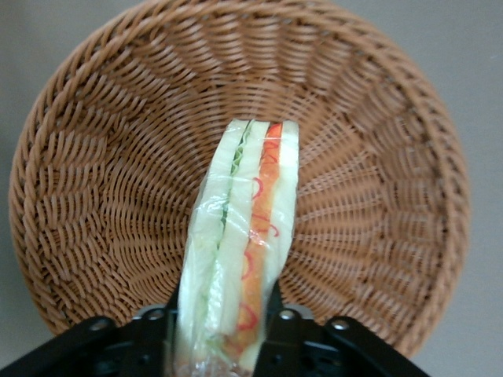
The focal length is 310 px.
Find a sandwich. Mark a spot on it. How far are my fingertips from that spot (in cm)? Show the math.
Where the fingertips would meet: at (231, 290), depth ≈ 16.3 cm
Sandwich: at (240, 243), depth ≈ 13.8 cm
Forward = object depth − fingertip depth = 13.8 − 16.3 = -2.5 cm
Right of the fingertips ≈ 0.6 cm
Down from the fingertips ≈ -2.9 cm
Distance = √(forward² + right² + down²) = √((-2.5)² + 0.6² + (-2.9)²) = 3.9 cm
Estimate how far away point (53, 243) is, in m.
0.208
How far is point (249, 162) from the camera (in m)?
0.164
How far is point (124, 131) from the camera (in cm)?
22.5
